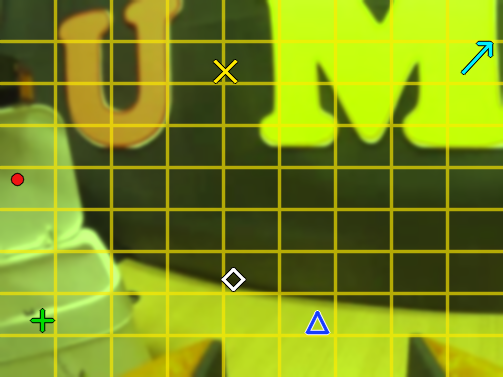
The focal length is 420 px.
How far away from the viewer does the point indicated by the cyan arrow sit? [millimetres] 411 millimetres
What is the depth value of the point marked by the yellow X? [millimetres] 597 millimetres
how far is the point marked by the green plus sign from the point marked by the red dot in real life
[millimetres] 243 millimetres
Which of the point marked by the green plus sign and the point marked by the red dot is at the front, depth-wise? the point marked by the green plus sign
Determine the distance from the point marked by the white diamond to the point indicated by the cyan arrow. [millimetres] 633 millimetres
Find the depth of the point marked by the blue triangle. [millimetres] 679 millimetres
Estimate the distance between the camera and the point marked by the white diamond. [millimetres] 771 millimetres
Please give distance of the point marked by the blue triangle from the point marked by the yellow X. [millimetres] 502 millimetres
